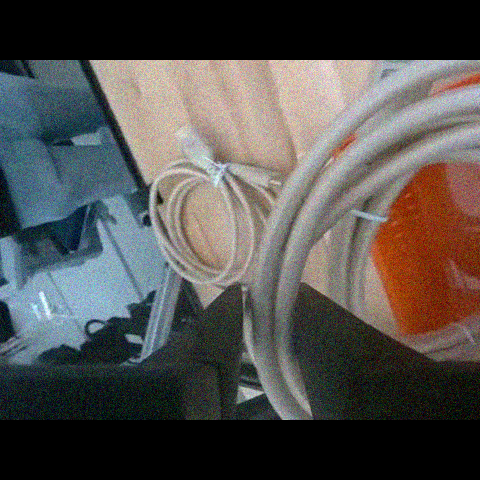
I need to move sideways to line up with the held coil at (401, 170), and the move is 37 millimetres to the right.
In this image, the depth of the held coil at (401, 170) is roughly 94 millimetres.
